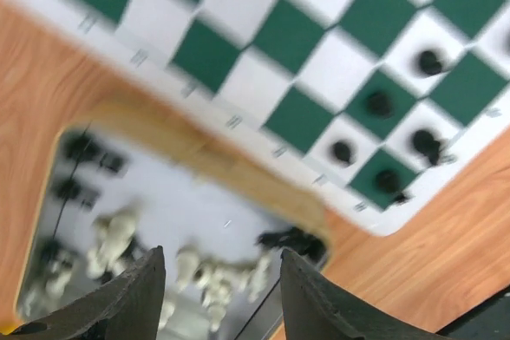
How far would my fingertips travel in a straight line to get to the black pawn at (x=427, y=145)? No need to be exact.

7 inches.

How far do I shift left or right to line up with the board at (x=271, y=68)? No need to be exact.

1 inch right.

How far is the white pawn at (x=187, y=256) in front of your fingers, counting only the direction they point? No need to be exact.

3 inches.

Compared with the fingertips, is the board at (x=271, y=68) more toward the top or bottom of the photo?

The board at (x=271, y=68) is closer to the top edge than the fingertips.

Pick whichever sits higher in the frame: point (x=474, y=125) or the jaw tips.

Point (x=474, y=125) is higher in the frame.

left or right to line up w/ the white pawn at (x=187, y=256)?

Left.

